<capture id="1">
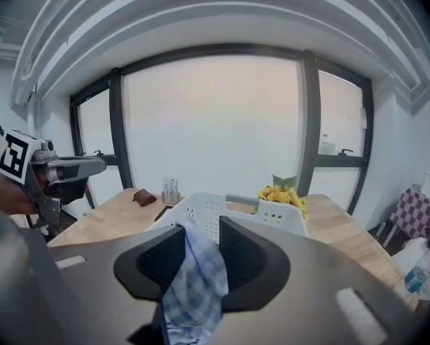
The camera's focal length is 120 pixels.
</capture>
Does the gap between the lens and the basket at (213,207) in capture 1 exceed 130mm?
yes
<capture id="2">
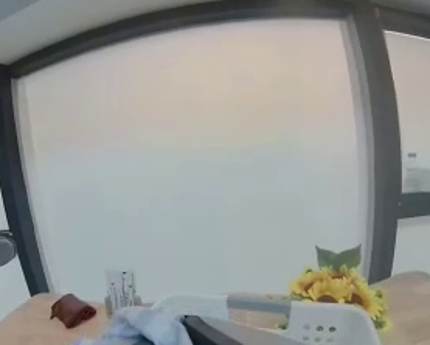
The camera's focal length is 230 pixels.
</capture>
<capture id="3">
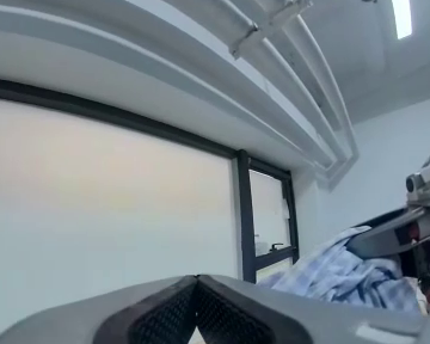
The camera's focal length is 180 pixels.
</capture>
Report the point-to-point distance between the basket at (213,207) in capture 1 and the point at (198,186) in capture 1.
775mm
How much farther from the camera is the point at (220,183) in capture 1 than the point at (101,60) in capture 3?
503mm
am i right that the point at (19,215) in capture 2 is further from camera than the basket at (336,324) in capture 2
yes
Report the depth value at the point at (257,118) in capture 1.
850mm
